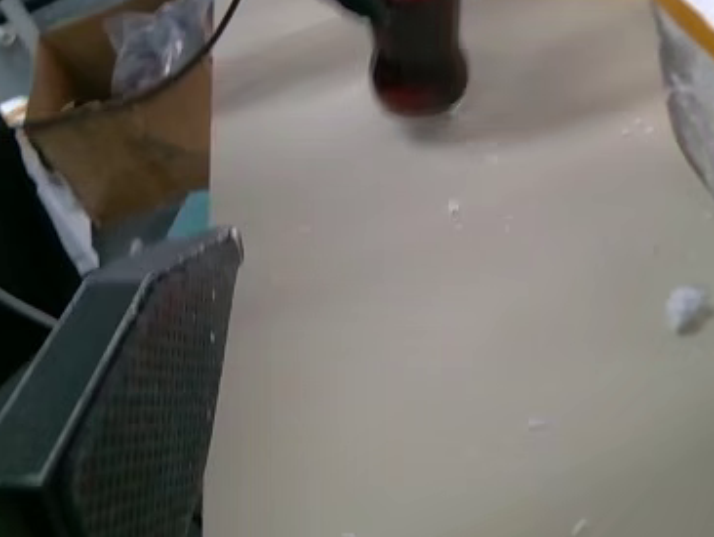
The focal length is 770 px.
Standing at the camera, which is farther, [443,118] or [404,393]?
[443,118]

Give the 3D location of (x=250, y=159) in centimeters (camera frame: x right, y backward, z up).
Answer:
(-6.5, -47.7, 6.8)

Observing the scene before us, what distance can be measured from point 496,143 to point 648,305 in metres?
0.141

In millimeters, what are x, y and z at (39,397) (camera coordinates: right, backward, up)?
(-25, -64, -10)

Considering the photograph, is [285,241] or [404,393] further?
[285,241]

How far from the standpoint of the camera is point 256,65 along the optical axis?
559 mm

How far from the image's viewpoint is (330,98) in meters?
0.502

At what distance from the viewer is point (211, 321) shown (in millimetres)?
91

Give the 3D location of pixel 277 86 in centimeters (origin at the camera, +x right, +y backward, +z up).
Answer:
(-5.4, -53.0, 12.6)

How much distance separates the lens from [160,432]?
0.074 metres

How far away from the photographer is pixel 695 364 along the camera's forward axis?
0.292 m

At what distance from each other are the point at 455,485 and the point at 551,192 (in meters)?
0.161

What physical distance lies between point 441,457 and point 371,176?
0.182m

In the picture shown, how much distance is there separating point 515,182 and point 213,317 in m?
0.321

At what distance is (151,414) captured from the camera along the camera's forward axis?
7.3cm

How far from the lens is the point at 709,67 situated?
0.287 metres

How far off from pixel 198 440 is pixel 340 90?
0.442 meters

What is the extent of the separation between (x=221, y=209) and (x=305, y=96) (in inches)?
4.39

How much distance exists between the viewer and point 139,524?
0.070m

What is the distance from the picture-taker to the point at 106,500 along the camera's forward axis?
0.065m
